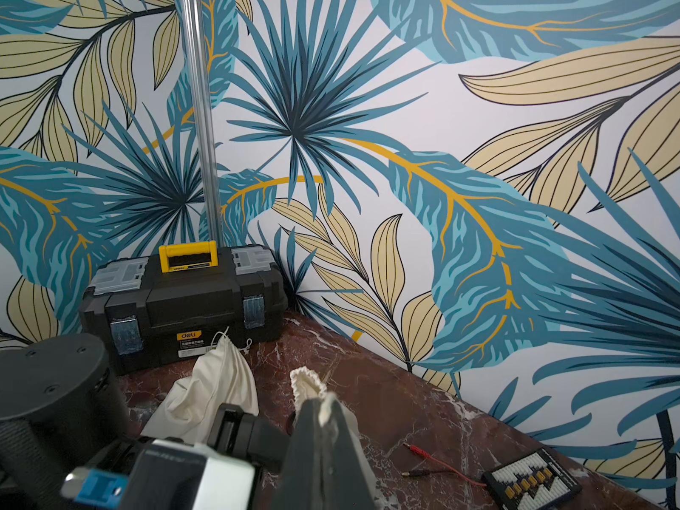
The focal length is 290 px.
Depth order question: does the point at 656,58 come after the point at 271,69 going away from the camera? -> No
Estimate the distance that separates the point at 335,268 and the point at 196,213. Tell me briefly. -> Around 18.8 in, point to point.
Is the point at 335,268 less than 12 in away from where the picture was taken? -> No
